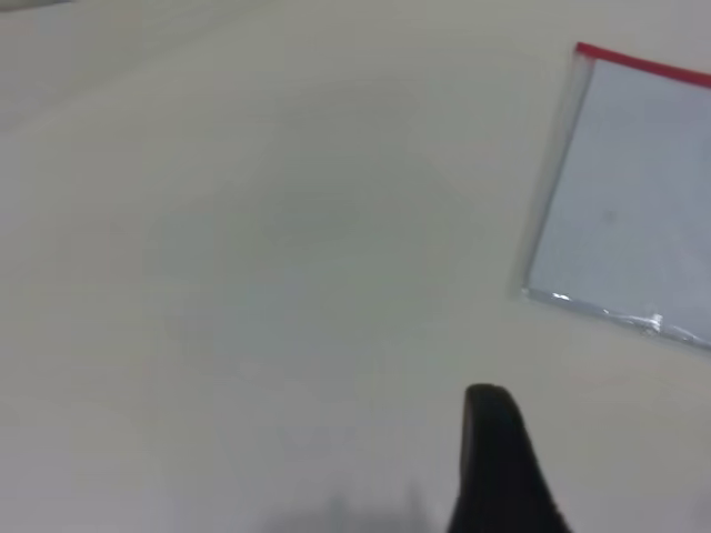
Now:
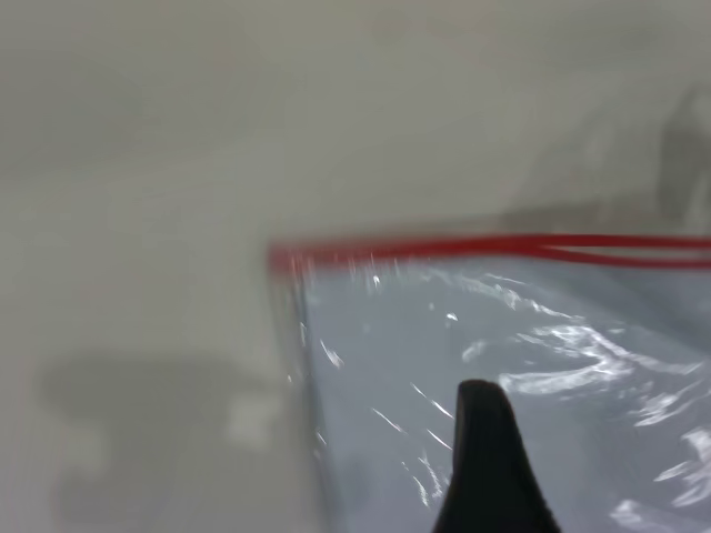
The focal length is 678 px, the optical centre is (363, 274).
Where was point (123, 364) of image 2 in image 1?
[384, 273]
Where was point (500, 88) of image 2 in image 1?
[689, 98]
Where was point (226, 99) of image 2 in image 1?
[468, 106]
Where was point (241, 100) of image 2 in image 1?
[479, 107]
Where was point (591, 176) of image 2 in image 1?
out of view
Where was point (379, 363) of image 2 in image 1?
[571, 296]
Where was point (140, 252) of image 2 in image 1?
[401, 203]
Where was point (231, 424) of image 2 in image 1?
[454, 323]
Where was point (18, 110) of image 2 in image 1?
[334, 111]
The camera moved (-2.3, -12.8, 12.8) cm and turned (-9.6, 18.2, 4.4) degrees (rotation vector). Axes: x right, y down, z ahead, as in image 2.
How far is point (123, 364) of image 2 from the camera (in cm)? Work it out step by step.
In image 1: (384, 273)
Lens distortion: small
With the camera's turn undone = (384, 273) rotated by (9.6, -18.2, -4.4) degrees = (157, 162)
Shift in y = 162 − 364 = -202 px
Pixels from centre = 162 − 274 = -112 px
Depth = (focal length × move down − pixels from centre × move ahead) ÷ shift = (678 × (-12.8) − (-112) × 12.8) ÷ (-202) = (-8678.4 − (-1433.6)) ÷ (-202) = -7244.8 ÷ (-202) = 35.9 cm
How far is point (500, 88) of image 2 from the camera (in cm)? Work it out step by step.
In image 1: (689, 98)
Lens distortion: small
With the camera's turn undone = (689, 98) rotated by (9.6, -18.2, -4.4) degrees = (445, -24)
Shift in y = -24 − 88 = -112 px
Pixels from centre = -24 − 274 = -298 px
Depth = (focal length × move down − pixels from centre × move ahead) ÷ shift = (678 × (-12.8) − (-298) × 12.8) ÷ (-112) = (-8678.4 − (-3814.4)) ÷ (-112) = -4864 ÷ (-112) = 43.4 cm
